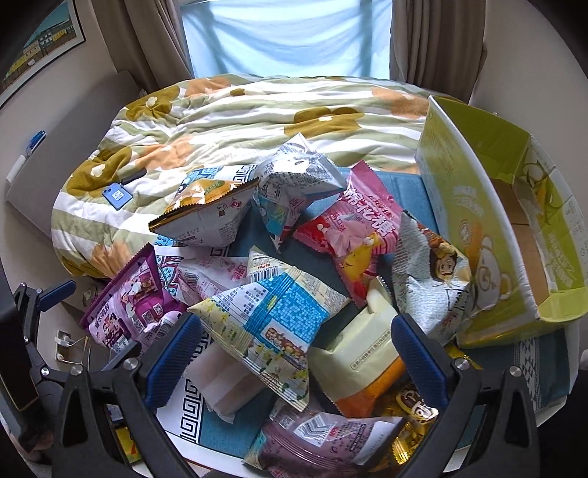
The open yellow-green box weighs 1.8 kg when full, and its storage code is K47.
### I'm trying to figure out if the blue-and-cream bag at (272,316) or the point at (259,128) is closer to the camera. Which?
The blue-and-cream bag at (272,316) is the nearer one.

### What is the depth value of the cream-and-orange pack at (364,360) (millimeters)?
That's 146mm.

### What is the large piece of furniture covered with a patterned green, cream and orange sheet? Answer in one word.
Bed

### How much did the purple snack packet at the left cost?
The photo doesn't show what the purple packet cost.

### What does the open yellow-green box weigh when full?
1.8 kg

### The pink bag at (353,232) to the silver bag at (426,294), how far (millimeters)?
It's about 83mm.

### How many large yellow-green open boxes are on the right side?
There is one large yellow-green open box on the right.

